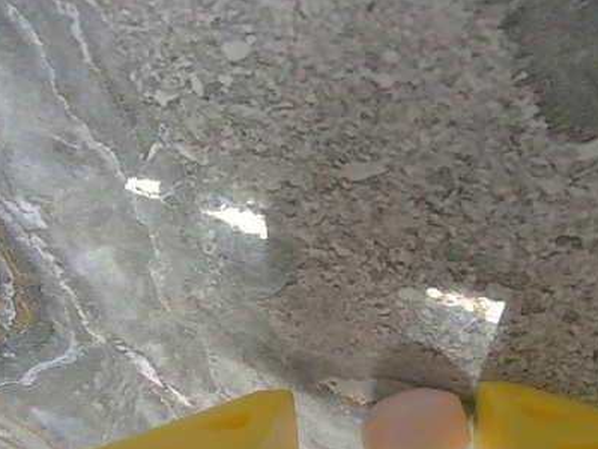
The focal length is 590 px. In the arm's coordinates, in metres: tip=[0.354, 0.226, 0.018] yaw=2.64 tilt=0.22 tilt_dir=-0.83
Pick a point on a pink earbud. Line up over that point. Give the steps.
Pink earbud: at (415, 436)
Going straight down, the gripper lands at: (386, 411)
Gap right in the image ≈ 0.006 m
Gap up in the image ≈ 0.002 m
Image right, in the arm's axes = (cos(yaw), sin(yaw)) = (cos(2.64), sin(2.64)) = (-0.877, 0.481)
Image up, in the arm's axes = (-sin(yaw), cos(yaw)) = (-0.481, -0.877)
Move = gap right × image right + gap up × image up = 0.006 × (-0.877, 0.481) + 0.002 × (-0.481, -0.877) = (-0.006, 0.001) m
Goal = tip + move = (0.354, 0.226) + (-0.006, 0.001) = (0.348, 0.227) m
Length of the move = √((-0.006)² + 0.001²) = 0.006 m
Lined up before moving (within 0.02 m)? 0.006 < 0.02, so yes
